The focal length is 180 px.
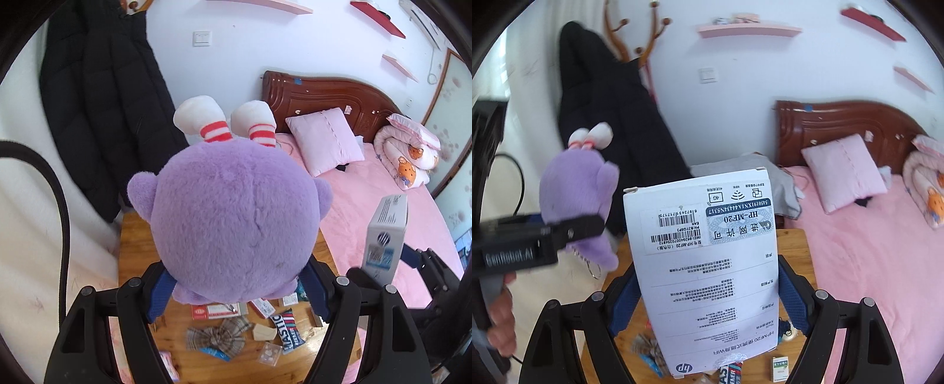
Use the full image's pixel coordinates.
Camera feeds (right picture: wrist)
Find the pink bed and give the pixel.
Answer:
(870, 251)

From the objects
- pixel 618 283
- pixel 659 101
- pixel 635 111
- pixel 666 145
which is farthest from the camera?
pixel 659 101

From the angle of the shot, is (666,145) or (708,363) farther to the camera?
(666,145)

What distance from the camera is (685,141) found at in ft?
3.520

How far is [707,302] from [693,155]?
43.94 inches

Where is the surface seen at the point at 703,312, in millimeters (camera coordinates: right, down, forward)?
(-4, 55, 84)

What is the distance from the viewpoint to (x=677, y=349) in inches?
3.13

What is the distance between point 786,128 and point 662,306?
99.9 cm

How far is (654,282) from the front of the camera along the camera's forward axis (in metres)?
0.079

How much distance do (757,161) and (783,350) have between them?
2.686ft

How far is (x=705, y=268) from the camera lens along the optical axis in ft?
0.278

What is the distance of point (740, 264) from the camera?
0.090 metres

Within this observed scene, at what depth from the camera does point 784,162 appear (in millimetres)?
976

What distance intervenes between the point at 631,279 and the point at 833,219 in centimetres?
83.7

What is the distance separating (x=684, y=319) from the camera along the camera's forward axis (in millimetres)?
82

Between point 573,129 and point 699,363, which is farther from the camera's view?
point 573,129

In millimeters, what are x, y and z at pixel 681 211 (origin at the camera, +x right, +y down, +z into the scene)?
(-14, 2, 83)

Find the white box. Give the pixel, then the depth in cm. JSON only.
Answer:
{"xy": [708, 266], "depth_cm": 8.5}

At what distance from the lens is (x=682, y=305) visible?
8.2cm
